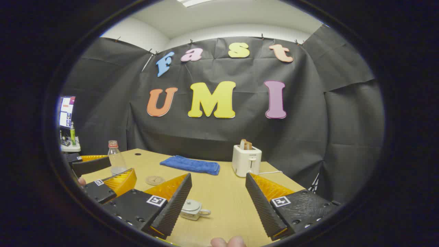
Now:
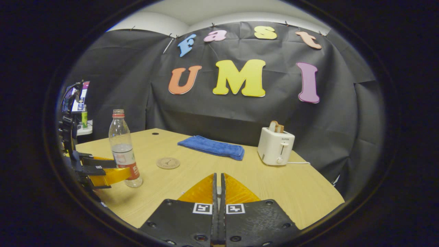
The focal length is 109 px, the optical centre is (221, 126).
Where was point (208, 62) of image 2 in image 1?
[183, 84]
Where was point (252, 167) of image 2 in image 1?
[226, 180]
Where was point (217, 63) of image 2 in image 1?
[192, 86]
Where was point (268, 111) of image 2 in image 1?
[238, 130]
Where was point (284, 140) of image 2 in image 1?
[252, 156]
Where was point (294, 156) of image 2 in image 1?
[266, 167]
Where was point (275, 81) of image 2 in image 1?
[244, 102]
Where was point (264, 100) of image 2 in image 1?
[235, 120]
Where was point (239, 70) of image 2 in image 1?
[211, 92]
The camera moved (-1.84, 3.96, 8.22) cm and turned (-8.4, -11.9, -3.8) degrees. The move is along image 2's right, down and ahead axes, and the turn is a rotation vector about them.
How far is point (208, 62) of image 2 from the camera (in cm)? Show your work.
Match in image 1: (183, 84)
Lens distortion: too large to triangulate
Depth ≈ 74.8 cm
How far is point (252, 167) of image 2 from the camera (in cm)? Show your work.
Match in image 1: (226, 180)
Lens distortion: too large to triangulate
Depth ≈ 40.9 cm
